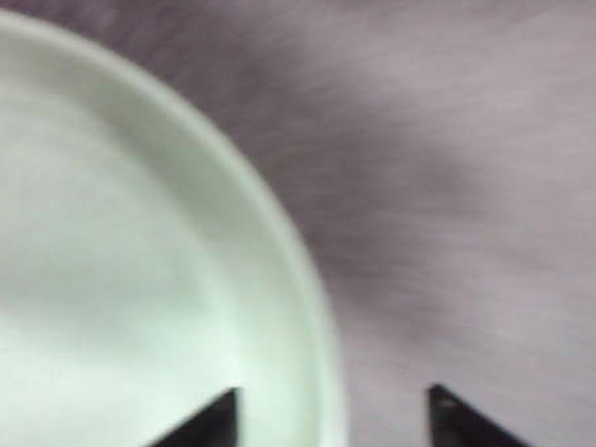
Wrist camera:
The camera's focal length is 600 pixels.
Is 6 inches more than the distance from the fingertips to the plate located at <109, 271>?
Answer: Yes
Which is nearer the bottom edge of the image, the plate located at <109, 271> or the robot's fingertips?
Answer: The robot's fingertips
